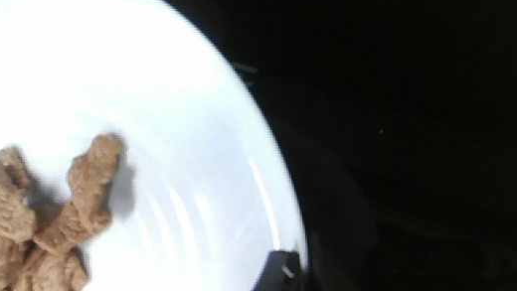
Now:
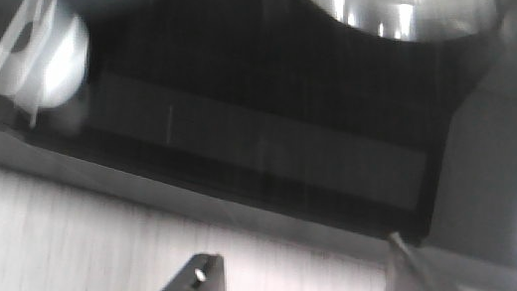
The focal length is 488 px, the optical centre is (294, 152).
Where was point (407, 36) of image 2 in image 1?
out of view
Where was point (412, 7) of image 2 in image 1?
out of view
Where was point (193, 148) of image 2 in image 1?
out of view
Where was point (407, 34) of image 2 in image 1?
out of view
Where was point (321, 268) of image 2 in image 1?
out of view
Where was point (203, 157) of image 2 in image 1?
out of view
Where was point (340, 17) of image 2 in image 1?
out of view
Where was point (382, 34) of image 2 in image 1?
out of view
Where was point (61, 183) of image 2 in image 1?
out of view
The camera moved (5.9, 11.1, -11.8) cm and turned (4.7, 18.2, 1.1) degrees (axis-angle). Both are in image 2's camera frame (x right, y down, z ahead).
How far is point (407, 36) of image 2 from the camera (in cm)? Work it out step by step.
Match in image 1: out of view, so can't triangulate
Depth: about 28.8 cm
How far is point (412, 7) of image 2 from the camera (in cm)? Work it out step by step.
Match in image 1: out of view, so can't triangulate
Depth: about 28.8 cm
